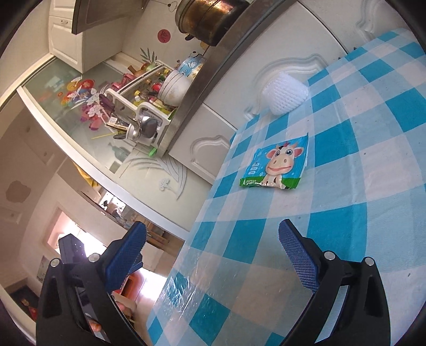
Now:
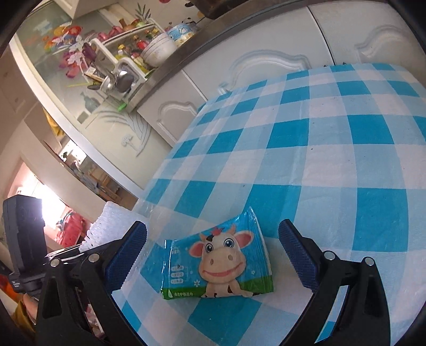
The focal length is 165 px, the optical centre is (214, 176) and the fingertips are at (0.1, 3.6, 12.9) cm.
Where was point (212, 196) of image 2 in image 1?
[265, 235]
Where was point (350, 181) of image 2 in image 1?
[416, 178]
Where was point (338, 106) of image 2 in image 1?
[371, 95]
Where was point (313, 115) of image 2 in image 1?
[352, 114]
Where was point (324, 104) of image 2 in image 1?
[358, 98]
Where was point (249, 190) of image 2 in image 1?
[307, 221]
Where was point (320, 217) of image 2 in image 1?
[396, 235]
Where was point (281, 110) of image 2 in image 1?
[317, 119]
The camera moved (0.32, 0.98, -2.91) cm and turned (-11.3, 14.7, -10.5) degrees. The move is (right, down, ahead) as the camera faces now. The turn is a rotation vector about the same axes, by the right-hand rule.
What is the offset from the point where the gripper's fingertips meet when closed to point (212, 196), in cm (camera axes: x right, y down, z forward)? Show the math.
Same point in image 1: (265, 235)
Lens distortion: small
With the camera's turn undone = (265, 235) rotated by (11.3, -14.7, 10.5) degrees = (212, 203)
Shift in y = 203 - 196 = 7 px, too small to triangulate
Estimated depth ≈ 20.9 cm
Right of the camera = (x - centre x) * depth / focal length = (212 - 214) * 20.9 / 165 = -0.3 cm
Down from the camera = (y - centre y) * depth / focal length = (196 - 176) * 20.9 / 165 = 2.5 cm
Offset = (right, down, depth) - fingertips = (-0.3, 2.5, 20.9) - (0.1, 3.6, 12.9) = (-0.4, -1.1, 8.0) cm
Would closing now pinch that exact spot? no
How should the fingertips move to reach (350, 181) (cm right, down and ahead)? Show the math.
Same point in image 1: (416, 178)
Lens distortion: too large to triangulate
Estimated depth ≈ 11.2 cm
Right of the camera ≈ 12.5 cm
Down from the camera ≈ 0.4 cm
Offset = (right, down, depth) - fingertips = (12.5, 0.4, 11.2) - (0.1, 3.6, 12.9) = (12.4, -3.2, -1.7) cm
Would closing now pinch that exact spot? no
